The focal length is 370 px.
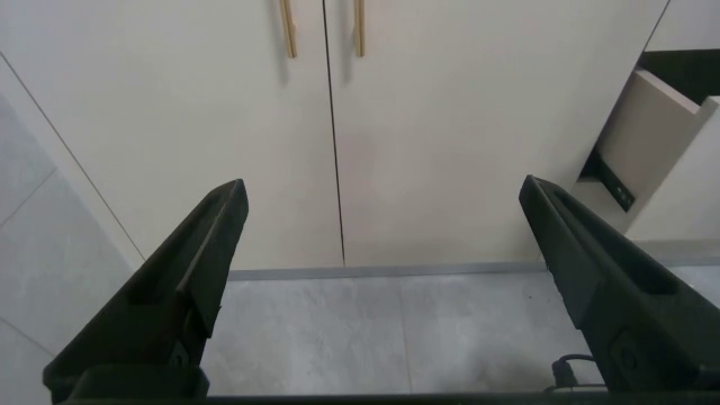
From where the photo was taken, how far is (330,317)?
31.73 inches

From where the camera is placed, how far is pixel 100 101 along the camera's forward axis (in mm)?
493

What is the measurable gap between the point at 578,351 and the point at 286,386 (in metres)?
0.593

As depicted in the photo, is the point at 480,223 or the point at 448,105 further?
the point at 480,223

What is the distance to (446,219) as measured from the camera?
67.2cm

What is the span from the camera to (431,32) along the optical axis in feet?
1.438

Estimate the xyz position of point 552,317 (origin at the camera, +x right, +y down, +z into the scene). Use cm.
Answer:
(42.4, 24.0, 79.5)

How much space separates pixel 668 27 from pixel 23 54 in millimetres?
796

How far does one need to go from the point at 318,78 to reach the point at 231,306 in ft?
1.892

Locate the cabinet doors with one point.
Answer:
(336, 113)

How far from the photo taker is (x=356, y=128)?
1.737 ft

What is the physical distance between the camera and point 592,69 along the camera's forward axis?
478mm

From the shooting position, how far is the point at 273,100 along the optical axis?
0.495 m

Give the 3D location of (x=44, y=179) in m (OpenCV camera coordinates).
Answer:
(-0.477, -0.043, 0.552)

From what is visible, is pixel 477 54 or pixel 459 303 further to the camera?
pixel 459 303

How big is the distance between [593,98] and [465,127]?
0.178 m

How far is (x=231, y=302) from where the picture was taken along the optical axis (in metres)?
0.836

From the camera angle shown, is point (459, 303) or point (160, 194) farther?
point (459, 303)
